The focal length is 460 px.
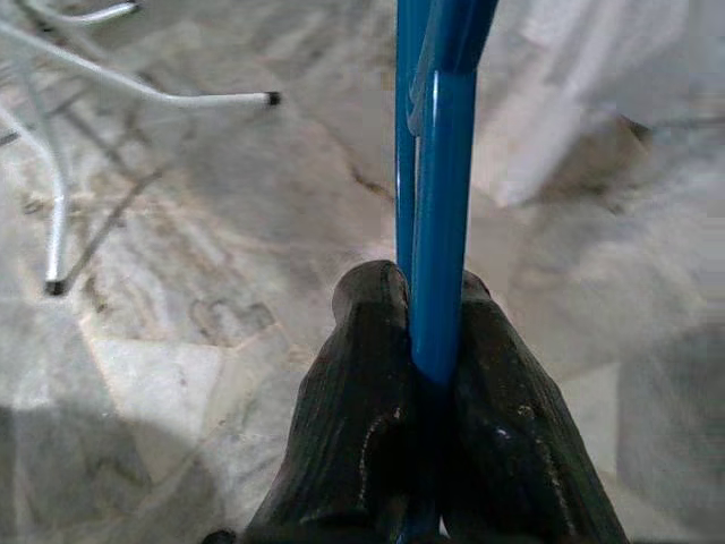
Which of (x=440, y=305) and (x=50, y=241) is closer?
(x=440, y=305)

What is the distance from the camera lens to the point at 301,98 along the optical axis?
997 mm

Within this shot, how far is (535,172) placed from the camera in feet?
2.82

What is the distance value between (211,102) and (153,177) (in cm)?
20.7

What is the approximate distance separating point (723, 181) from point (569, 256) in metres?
0.31

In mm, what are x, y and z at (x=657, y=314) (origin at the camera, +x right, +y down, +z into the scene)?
(492, 78, 759)

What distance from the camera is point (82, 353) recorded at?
867 mm

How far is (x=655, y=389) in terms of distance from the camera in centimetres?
71.6

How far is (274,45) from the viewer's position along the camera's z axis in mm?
1068

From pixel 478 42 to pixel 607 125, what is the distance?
0.96 m

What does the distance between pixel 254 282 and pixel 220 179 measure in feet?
0.81

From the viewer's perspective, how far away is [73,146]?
1.06 meters

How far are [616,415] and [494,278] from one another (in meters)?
0.28

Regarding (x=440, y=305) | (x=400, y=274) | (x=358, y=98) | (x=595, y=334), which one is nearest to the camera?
(x=440, y=305)

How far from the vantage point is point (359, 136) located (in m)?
0.94

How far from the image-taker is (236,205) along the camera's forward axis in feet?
3.04

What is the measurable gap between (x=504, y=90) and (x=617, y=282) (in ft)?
1.42

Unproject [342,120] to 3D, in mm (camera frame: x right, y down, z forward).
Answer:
(-34, -302, 956)

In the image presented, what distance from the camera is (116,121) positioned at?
1065mm

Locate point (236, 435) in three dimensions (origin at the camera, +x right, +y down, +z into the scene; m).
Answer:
(-0.203, 0.278, 0.764)

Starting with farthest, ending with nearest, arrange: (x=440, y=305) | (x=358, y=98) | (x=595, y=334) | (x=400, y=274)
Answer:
(x=358, y=98) > (x=595, y=334) > (x=400, y=274) > (x=440, y=305)

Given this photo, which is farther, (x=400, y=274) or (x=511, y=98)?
(x=511, y=98)
